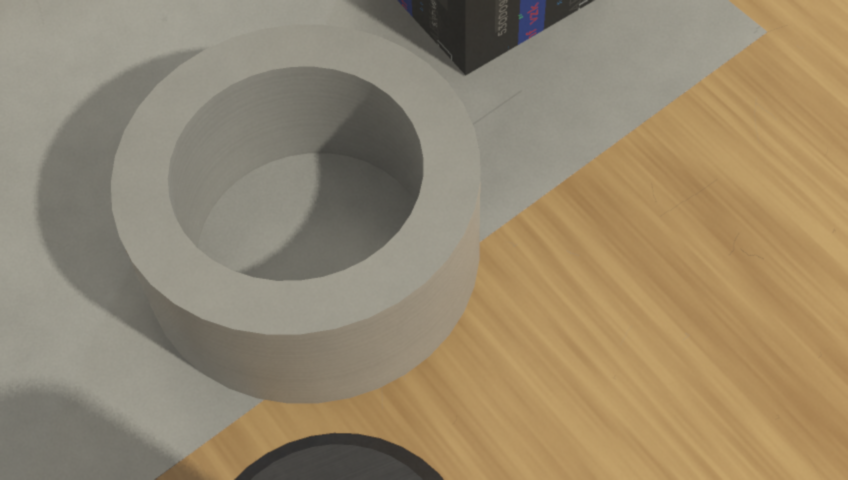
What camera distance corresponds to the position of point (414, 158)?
1.349 feet

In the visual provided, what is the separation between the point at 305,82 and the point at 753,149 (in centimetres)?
15.4

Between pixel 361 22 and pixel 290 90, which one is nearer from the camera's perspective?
pixel 290 90

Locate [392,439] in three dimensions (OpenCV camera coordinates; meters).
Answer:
(-0.010, 0.060, 0.395)

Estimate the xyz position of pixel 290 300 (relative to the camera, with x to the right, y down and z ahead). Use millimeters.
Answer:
(-37, 17, 365)

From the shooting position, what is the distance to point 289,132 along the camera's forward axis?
43.5cm

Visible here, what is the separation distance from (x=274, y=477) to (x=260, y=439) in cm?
14.9

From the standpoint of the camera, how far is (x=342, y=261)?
1.397 feet

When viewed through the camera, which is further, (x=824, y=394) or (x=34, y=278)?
(x=34, y=278)

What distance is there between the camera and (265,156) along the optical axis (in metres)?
0.442

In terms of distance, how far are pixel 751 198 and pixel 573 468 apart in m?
0.114

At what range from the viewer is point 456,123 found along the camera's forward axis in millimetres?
394

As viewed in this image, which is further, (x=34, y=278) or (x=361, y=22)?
(x=361, y=22)

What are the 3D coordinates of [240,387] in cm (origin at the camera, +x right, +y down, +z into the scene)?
(-5.6, 4.5, 39.9)

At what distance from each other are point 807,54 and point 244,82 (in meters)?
0.201

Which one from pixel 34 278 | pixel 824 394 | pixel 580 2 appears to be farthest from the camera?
pixel 580 2

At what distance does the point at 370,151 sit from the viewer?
438mm

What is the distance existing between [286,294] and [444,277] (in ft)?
0.151

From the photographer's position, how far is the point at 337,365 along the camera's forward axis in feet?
1.247

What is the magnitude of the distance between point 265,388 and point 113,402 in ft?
0.161

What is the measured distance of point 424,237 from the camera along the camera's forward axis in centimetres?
37.4

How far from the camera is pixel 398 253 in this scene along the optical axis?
0.371 meters

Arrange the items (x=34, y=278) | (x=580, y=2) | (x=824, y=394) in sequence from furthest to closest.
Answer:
(x=580, y=2), (x=34, y=278), (x=824, y=394)
